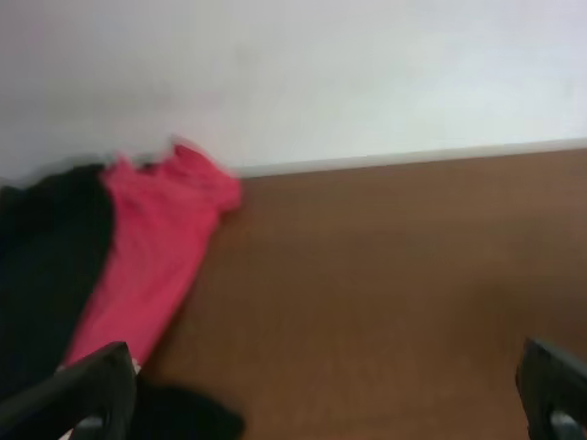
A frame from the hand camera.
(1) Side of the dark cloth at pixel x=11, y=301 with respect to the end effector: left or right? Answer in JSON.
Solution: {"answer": "left"}
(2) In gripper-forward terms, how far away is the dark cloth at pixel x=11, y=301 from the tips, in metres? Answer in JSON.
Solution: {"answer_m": 0.245}
